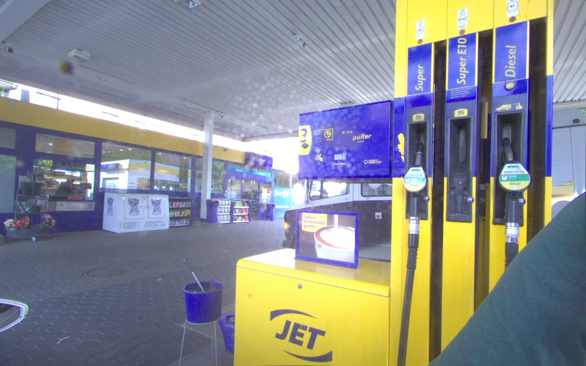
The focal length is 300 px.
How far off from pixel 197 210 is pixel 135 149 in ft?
11.2

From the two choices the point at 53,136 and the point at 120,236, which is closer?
the point at 120,236

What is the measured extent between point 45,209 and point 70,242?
1368 mm

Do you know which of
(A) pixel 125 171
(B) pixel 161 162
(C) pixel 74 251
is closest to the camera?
(C) pixel 74 251

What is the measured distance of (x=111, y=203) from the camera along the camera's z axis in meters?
9.56

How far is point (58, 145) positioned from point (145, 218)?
16.0ft

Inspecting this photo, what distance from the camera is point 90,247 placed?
722cm

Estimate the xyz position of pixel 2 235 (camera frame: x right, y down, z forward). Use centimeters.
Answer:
(-666, 104, 685)

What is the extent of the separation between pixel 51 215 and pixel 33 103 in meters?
3.02

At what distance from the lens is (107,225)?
31.8 feet

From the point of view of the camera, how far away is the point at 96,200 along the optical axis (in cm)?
971

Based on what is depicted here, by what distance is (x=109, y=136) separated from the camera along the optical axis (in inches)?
390

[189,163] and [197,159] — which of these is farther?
[189,163]

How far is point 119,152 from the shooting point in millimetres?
12869

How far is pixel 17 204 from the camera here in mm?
8063

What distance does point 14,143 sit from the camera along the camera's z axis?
26.3ft

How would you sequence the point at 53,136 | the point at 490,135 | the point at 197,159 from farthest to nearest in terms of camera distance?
the point at 197,159
the point at 53,136
the point at 490,135

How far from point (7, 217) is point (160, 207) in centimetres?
392

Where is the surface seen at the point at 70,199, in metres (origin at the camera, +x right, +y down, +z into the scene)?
(-6.76, 0.33, 9.06)

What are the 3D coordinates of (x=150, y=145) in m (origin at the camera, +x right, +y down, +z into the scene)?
(-5.29, -1.53, 11.07)

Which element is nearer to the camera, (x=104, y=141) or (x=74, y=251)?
(x=74, y=251)

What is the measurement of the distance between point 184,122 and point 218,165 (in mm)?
3077

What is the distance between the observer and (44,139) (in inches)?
381
